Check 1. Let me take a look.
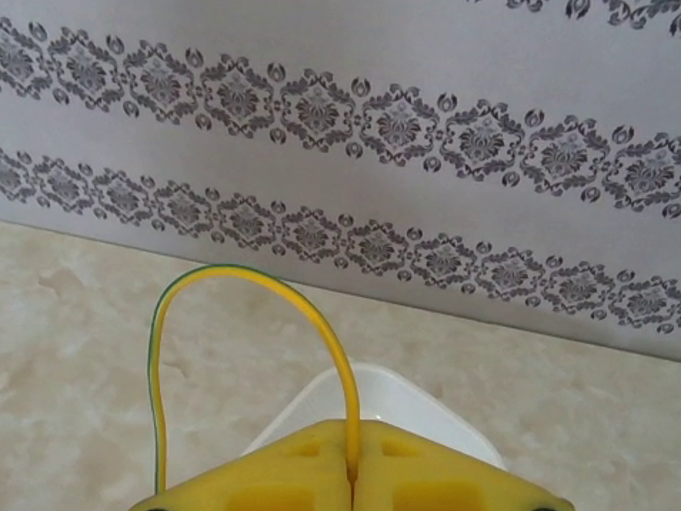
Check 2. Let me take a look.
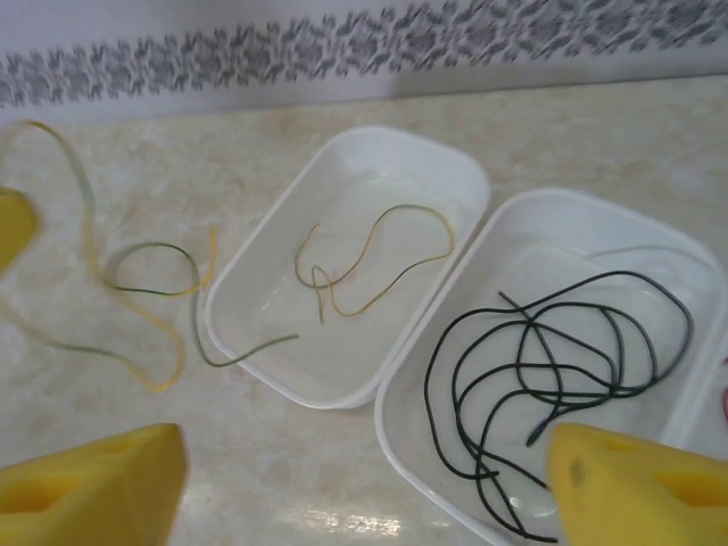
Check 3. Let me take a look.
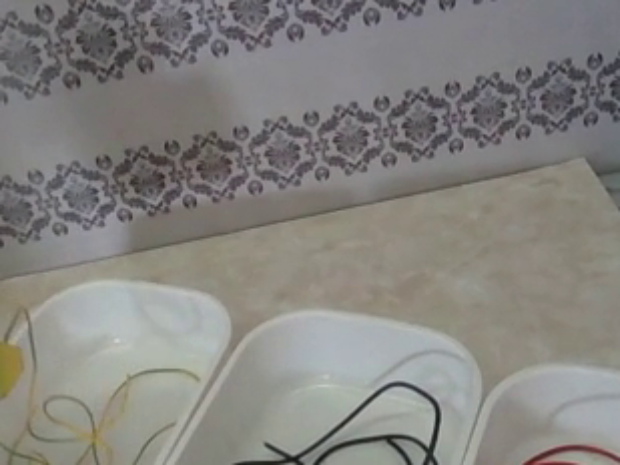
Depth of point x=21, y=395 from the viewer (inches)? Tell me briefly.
Somewhere near 22.3 in.

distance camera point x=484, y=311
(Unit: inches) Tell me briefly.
Estimated at 23.6 in.

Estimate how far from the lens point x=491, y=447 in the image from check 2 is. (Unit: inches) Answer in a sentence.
Its depth is about 13.0 in.

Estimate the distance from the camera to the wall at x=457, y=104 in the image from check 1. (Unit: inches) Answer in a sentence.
The wall at x=457, y=104 in the image from check 1 sits about 14.9 in away.

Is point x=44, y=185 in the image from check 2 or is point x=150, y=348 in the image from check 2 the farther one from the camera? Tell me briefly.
point x=44, y=185 in the image from check 2

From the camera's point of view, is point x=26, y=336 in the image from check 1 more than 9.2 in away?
yes

